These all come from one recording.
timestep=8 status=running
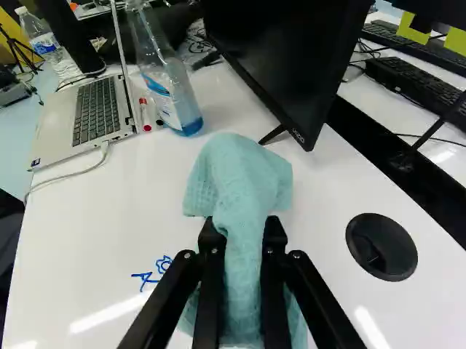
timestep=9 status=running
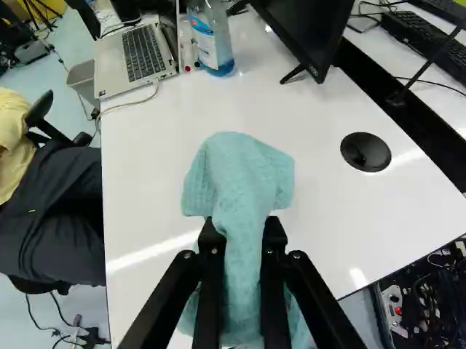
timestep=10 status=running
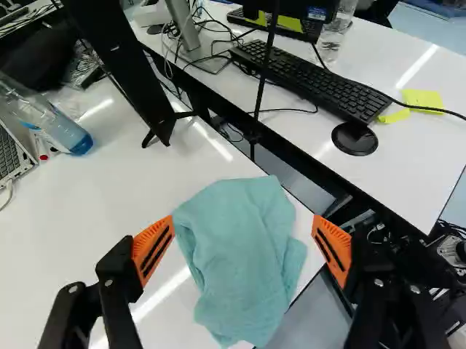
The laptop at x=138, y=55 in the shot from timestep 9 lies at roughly 19.9 inches from the camera.
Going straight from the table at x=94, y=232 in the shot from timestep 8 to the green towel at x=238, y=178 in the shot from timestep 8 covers 11.0 inches.
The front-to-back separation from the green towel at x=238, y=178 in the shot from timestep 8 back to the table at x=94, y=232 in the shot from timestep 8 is 5.5 inches.
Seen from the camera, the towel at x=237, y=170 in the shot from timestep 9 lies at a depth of 5.0 inches.
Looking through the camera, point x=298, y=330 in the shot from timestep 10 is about 32.1 inches away.
